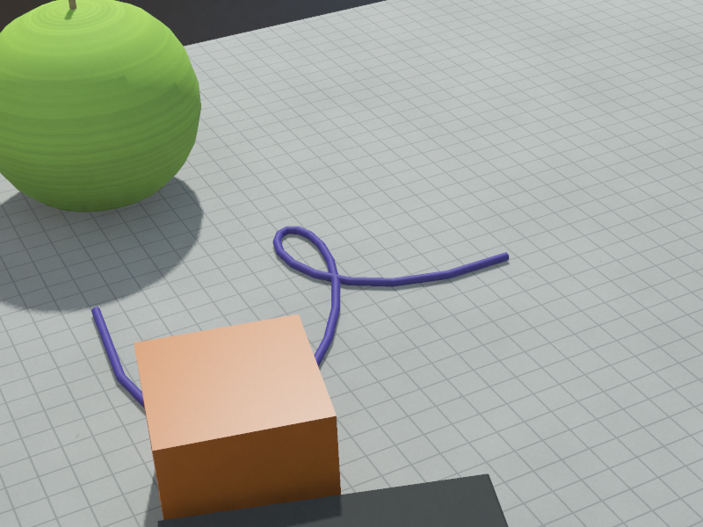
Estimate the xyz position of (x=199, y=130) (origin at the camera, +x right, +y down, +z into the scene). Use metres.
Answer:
(-0.065, -0.057, 0.540)

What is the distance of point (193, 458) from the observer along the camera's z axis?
0.303 meters

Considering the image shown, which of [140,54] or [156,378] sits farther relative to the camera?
[140,54]

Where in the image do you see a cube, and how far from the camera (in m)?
(238, 418), 0.308 m

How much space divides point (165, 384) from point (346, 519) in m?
0.058

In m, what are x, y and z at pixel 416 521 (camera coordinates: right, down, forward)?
(0.015, 0.062, 0.301)

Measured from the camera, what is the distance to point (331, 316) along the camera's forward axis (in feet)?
1.361

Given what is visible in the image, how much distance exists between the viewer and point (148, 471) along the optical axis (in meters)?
0.360

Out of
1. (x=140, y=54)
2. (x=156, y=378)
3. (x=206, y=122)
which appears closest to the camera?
(x=156, y=378)

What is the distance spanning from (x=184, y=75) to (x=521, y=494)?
0.677ft

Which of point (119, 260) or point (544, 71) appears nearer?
point (119, 260)

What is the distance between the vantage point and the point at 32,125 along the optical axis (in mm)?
438

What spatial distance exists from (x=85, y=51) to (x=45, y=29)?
0.019m

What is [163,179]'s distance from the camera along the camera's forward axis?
1.536 ft

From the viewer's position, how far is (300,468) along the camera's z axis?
0.313 m

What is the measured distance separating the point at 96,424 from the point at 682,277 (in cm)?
20.2

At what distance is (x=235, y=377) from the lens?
32.2 cm

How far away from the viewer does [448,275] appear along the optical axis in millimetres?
434
